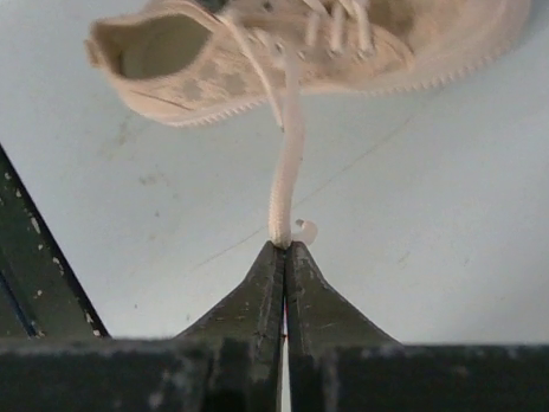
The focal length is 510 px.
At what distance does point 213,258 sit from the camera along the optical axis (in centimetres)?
37.2

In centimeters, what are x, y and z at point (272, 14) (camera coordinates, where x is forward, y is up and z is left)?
(26.9, 10.2, 0.1)

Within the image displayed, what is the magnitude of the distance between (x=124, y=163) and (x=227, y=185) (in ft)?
0.28

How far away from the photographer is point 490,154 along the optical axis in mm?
301

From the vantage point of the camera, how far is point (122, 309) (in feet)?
1.32

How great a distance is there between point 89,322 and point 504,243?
0.32 meters

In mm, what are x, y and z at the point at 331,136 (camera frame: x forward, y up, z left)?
(332, 45, -38)

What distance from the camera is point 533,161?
11.59 inches

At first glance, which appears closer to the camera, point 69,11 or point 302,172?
point 302,172

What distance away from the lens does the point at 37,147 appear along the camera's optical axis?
41.1 centimetres

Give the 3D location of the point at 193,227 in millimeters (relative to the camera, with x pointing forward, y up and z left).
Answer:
(374, -16, 59)

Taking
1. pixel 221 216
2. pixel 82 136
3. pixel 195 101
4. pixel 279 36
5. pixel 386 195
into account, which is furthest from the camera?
pixel 82 136

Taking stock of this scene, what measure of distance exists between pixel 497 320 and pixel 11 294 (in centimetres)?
38.0

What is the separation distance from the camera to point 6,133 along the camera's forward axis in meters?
0.42

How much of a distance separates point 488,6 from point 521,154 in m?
0.09

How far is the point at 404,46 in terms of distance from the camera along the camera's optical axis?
264mm

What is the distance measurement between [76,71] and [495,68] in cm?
29.9

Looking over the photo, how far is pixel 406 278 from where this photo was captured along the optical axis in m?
0.33

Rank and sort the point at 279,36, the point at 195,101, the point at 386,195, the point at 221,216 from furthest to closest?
the point at 221,216
the point at 386,195
the point at 195,101
the point at 279,36

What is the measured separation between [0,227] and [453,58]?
378 millimetres

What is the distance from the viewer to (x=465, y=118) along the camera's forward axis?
303 mm

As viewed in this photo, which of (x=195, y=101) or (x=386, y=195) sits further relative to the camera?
(x=386, y=195)

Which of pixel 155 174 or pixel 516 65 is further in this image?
pixel 155 174
